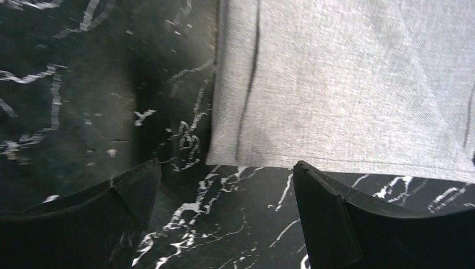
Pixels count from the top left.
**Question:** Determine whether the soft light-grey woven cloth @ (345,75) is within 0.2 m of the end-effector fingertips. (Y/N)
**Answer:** Y

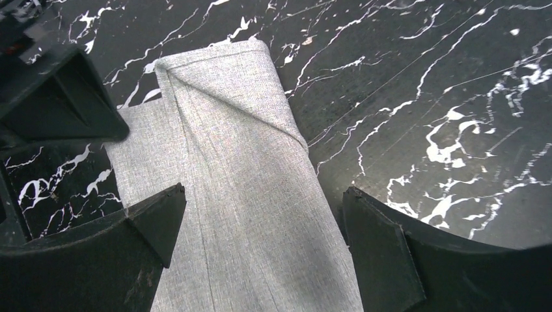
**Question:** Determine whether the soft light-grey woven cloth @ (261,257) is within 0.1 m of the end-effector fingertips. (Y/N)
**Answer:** Y

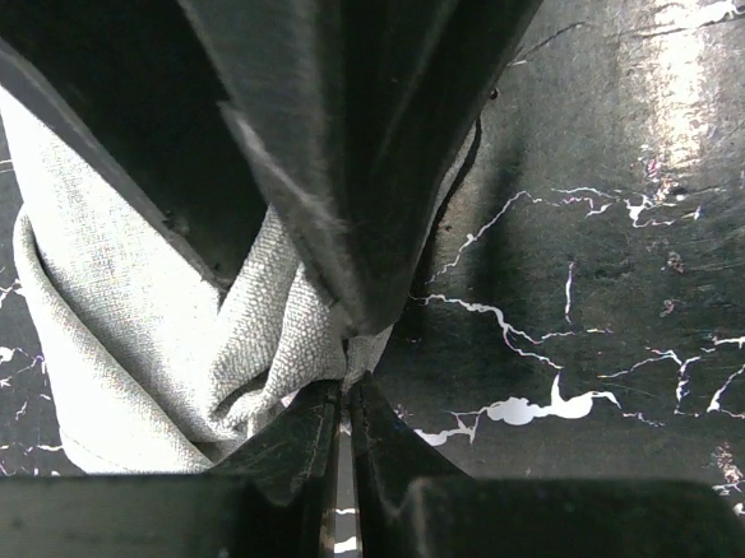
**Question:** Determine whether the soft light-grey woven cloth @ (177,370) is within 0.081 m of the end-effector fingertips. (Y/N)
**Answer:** Y

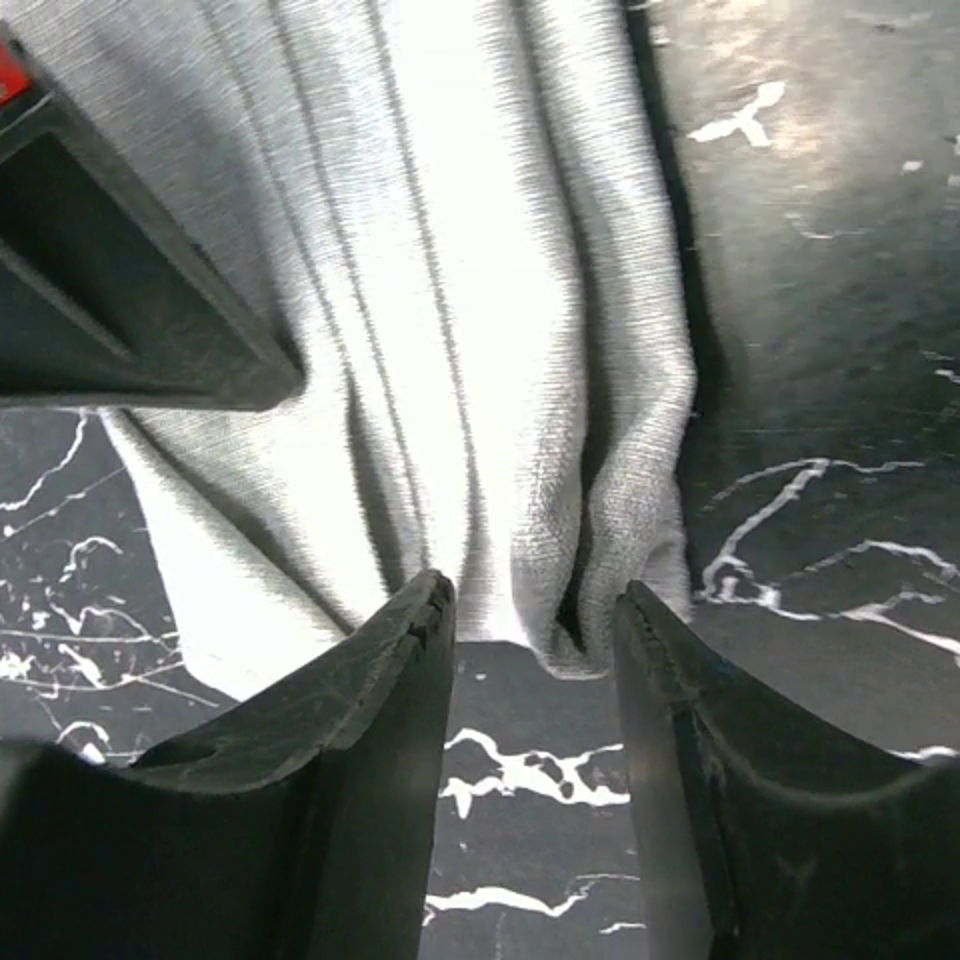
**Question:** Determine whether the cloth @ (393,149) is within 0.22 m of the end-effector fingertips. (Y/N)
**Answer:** Y

